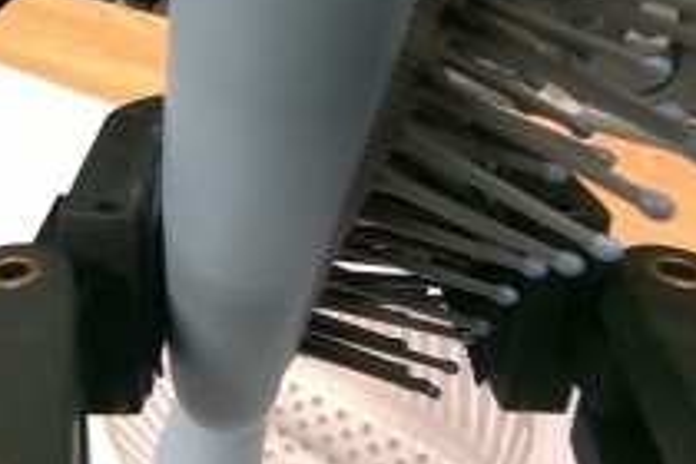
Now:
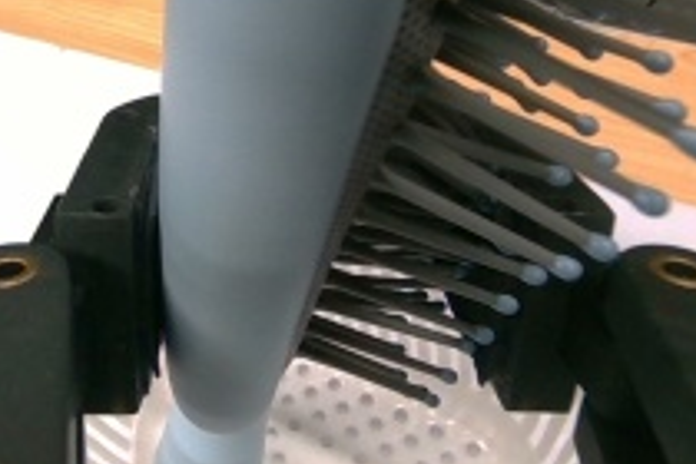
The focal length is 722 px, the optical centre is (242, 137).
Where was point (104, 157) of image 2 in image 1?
on the gripper
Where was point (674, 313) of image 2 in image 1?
on the gripper
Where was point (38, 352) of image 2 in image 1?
on the gripper
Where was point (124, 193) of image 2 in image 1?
on the gripper
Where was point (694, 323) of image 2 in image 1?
on the gripper
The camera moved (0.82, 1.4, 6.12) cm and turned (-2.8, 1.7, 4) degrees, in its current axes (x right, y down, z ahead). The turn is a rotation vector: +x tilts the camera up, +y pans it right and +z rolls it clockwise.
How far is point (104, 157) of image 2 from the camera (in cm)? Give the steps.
Match in image 1: it moves with the camera, so can't triangulate
Estimated depth ≈ 9.0 cm
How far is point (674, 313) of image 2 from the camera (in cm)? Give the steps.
Match in image 1: it moves with the camera, so can't triangulate
Estimated depth ≈ 6.6 cm
